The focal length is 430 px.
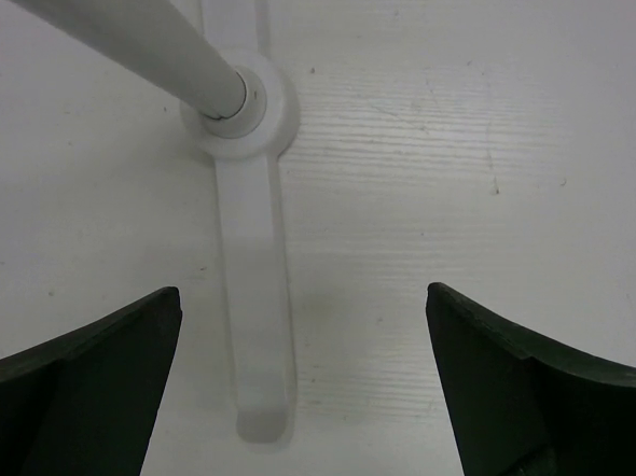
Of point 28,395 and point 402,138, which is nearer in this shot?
point 28,395

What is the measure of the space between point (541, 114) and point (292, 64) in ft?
0.460

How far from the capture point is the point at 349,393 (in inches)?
9.89

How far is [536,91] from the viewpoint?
0.759ft

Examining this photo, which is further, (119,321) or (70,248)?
(70,248)

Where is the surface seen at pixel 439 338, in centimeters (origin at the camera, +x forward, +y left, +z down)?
(13.3, -3.8, 3.2)

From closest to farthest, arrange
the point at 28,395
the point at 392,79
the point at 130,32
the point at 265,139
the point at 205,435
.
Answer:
1. the point at 28,395
2. the point at 130,32
3. the point at 265,139
4. the point at 392,79
5. the point at 205,435

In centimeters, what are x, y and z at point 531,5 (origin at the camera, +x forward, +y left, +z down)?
(22.9, -11.6, -12.6)

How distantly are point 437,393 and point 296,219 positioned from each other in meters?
0.131

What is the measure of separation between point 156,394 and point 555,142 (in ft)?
0.759

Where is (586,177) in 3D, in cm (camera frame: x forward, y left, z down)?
(23.4, -14.9, -3.4)

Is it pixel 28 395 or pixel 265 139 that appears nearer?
pixel 28 395

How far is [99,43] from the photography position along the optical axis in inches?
3.90

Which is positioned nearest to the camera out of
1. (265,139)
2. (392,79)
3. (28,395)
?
(28,395)

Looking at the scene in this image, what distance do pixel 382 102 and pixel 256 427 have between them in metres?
0.192

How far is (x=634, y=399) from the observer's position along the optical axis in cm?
5.0

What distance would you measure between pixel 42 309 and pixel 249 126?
173mm

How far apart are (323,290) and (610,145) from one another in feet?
0.584

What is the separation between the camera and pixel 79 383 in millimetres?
87

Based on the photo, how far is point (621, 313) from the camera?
0.240 metres

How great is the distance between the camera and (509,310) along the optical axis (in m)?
0.242

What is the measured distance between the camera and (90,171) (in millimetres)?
247

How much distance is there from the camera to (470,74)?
9.15 inches
